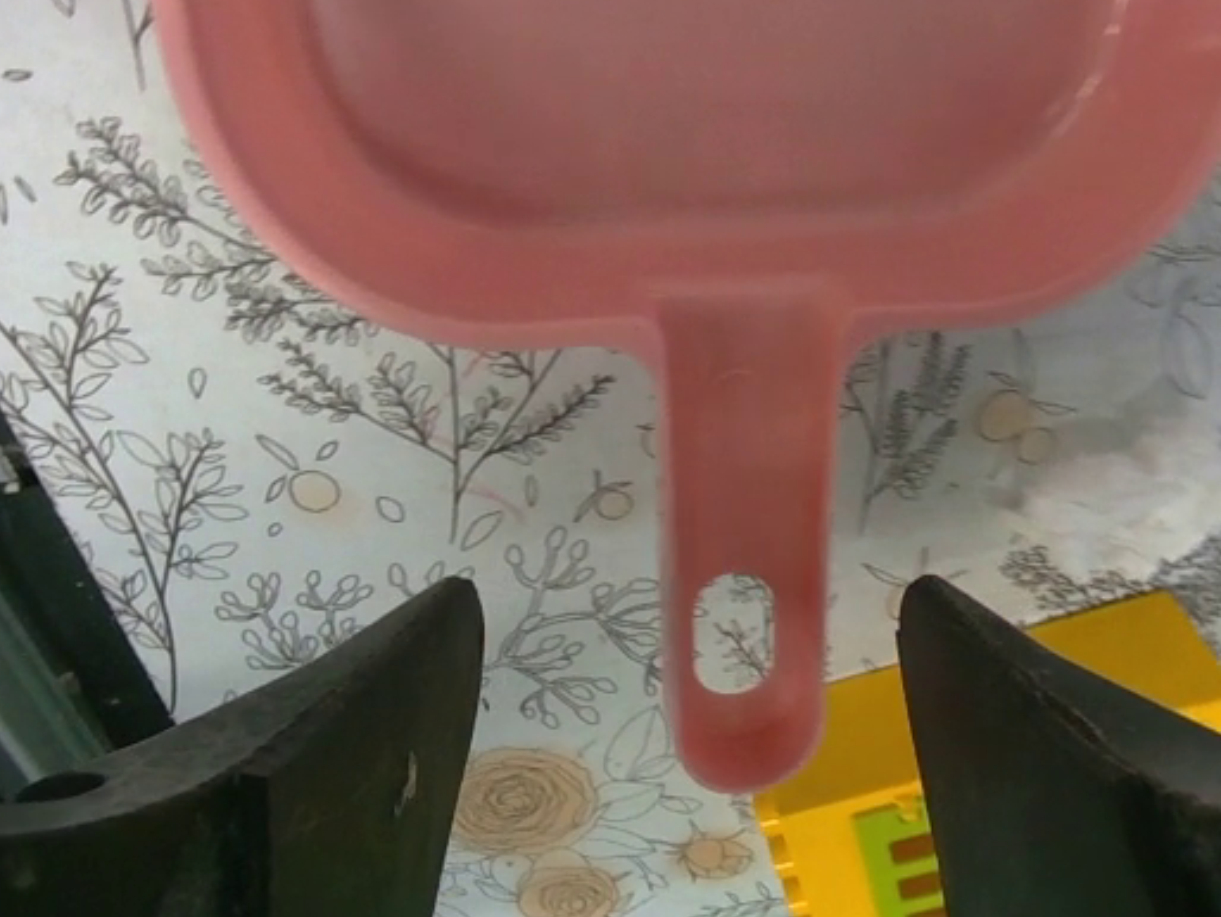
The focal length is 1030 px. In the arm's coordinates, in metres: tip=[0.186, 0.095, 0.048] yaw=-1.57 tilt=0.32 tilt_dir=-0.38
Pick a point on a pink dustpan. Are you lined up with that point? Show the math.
Pink dustpan: at (716, 129)
Spot straight below the gripper: (682, 562)
Gap right in the image: about 0.011 m
Gap up in the image: about 0.054 m
Image right, in the arm's axes = (cos(yaw), sin(yaw)) = (cos(-1.57), sin(-1.57)) = (0.001, -1.000)
Image up, in the arm's axes = (-sin(yaw), cos(yaw)) = (1.000, 0.001)
Move = gap right * image right + gap up * image up = 0.011 * (0.001, -1.000) + 0.054 * (1.000, 0.001) = (0.054, -0.011) m
New position = tip + move = (0.186, 0.095) + (0.054, -0.011) = (0.240, 0.084) m
Length of the move = sqrt(0.054^2 + (-0.011)^2) = 0.055 m
Lined up (within 0.02 m)? 0.055 >= 0.02, so no
